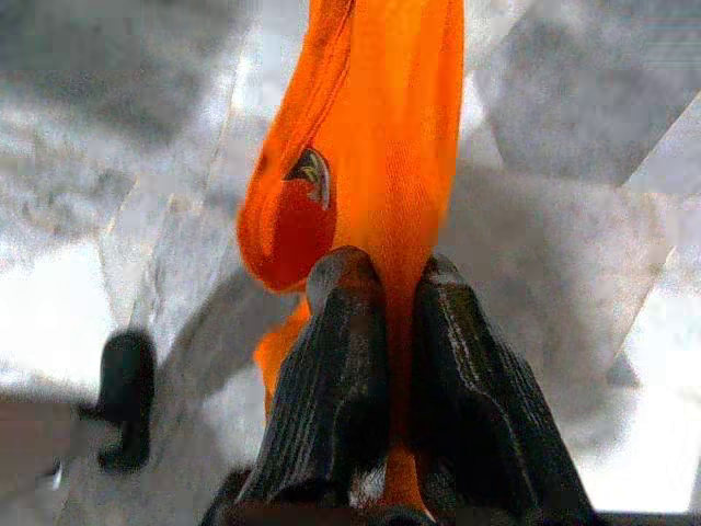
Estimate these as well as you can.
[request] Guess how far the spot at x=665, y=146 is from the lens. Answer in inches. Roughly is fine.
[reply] 28 in
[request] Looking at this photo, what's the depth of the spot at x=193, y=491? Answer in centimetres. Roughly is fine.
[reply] 61 cm
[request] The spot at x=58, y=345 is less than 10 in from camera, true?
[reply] no
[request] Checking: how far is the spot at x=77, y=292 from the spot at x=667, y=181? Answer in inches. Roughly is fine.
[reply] 36 in
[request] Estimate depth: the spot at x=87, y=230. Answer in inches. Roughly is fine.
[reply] 25 in
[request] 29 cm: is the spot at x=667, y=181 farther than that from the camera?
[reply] yes
